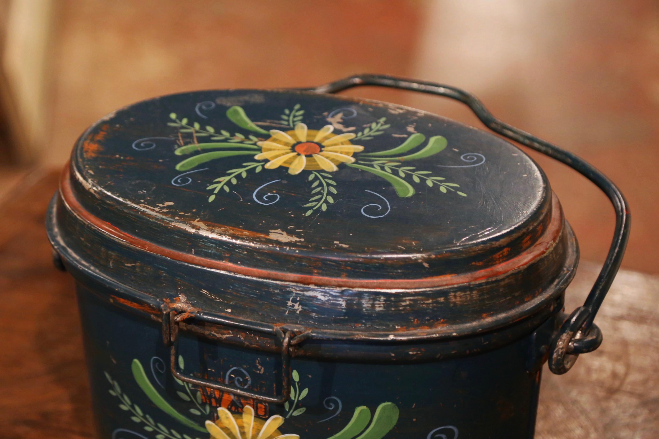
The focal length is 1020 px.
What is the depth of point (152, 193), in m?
0.51
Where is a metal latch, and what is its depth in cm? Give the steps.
Location: (228, 388)
Opposite edges: (163, 339), (290, 379)
Span in pixels = √((290 − 163)² + (379 − 339)²) = 133 px
True span ≈ 6.3 cm
Distance from the camera = focal length × true span / span in pixels = 1020 × 6.3 / 133 = 48.3 cm
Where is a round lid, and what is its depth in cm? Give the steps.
Location: (313, 217)
Opposite edges: (60, 189), (574, 244)
Span in pixels = √((574 − 60)² + (244 − 189)²) = 517 px
True span ≈ 25.2 cm
Distance from the camera = focal length × true span / span in pixels = 1020 × 25.2 / 517 = 49.7 cm
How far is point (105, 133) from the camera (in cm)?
55.9
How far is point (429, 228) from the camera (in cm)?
48.1
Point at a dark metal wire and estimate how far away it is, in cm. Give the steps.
Location: (530, 143)
Opposite edges: (359, 74), (625, 246)
Span in pixels = √((625 − 359)² + (246 − 74)²) = 317 px
True span ≈ 16.8 cm
Distance from the camera = focal length × true span / span in pixels = 1020 × 16.8 / 317 = 54.1 cm
